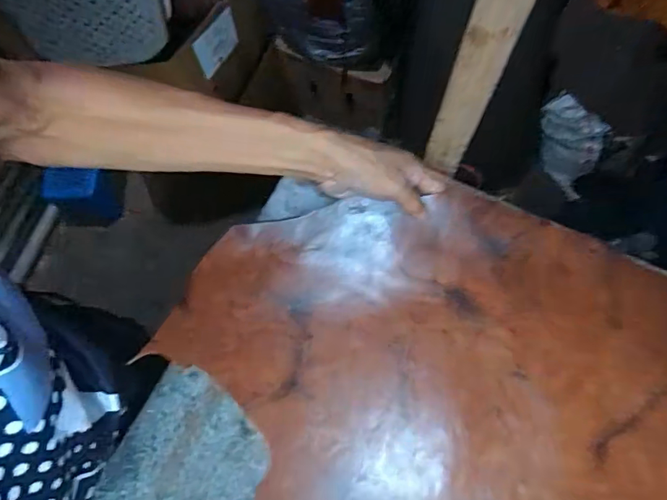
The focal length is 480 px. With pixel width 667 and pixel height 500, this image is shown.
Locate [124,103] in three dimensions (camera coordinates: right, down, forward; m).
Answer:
(-0.155, -0.108, 0.354)

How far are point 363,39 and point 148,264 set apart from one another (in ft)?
3.06

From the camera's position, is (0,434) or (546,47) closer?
(0,434)

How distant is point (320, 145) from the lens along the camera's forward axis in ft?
1.33

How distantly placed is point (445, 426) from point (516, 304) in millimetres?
137

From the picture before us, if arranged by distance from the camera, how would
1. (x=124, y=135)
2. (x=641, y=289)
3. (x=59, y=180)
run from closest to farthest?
(x=124, y=135)
(x=641, y=289)
(x=59, y=180)

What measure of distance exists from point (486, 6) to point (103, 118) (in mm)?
287

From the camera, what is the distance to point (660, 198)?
130.5 centimetres

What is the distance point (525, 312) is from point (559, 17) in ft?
3.06

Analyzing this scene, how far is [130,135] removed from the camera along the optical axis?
364mm

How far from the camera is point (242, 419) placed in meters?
0.45

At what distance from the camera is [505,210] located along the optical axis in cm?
48.3

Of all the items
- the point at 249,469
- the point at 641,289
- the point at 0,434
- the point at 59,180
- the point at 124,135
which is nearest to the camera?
the point at 0,434

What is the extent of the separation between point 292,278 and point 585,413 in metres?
0.30

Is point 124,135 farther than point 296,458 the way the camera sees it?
No

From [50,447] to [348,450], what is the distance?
0.24 m

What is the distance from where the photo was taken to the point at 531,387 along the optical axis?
1.486ft

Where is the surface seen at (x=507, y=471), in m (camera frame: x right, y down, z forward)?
(0.156, 0.199, 0.432)

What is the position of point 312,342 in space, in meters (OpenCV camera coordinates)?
(-0.021, 0.090, 0.469)

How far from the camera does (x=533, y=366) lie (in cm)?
45.8

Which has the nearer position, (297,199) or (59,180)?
(297,199)

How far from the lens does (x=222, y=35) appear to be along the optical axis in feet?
3.81

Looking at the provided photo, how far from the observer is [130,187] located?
1.53 m
